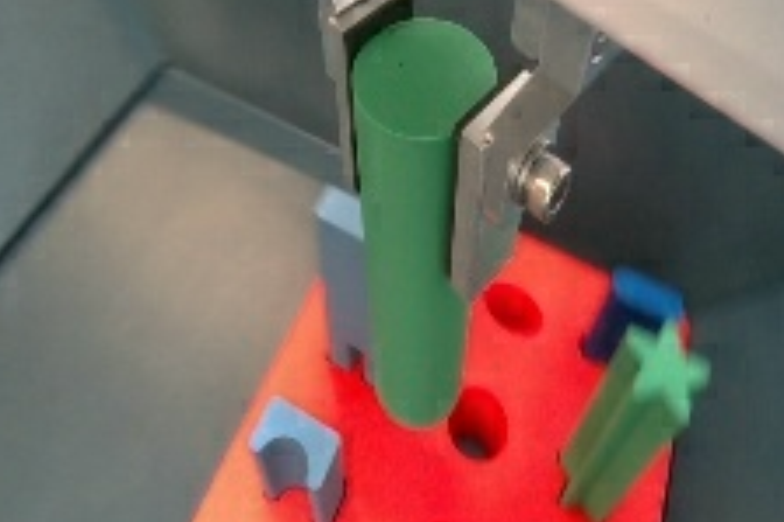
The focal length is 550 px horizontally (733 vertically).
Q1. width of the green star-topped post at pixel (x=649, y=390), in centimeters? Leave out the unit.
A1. 3.8

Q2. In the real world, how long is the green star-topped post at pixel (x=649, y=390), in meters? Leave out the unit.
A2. 0.099

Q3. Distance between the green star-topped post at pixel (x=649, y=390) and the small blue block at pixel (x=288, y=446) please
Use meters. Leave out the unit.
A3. 0.165

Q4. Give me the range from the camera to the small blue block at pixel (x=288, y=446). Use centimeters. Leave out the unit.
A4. 26.9

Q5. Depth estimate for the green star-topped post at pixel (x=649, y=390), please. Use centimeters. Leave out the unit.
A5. 22.0

